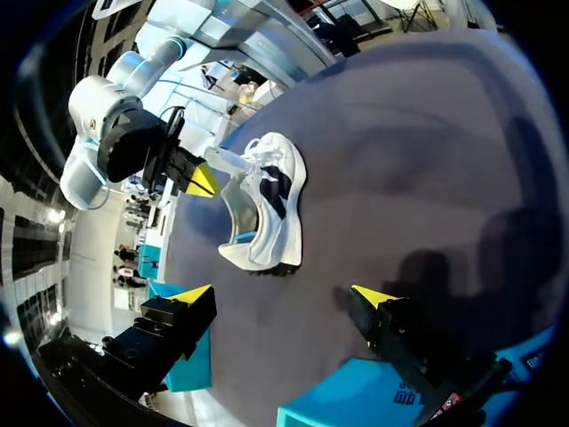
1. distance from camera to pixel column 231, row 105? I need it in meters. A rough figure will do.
3.14m
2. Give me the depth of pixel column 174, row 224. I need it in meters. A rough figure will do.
0.97m
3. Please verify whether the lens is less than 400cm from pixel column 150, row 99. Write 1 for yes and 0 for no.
1
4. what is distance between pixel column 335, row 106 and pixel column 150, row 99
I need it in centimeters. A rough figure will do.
269cm
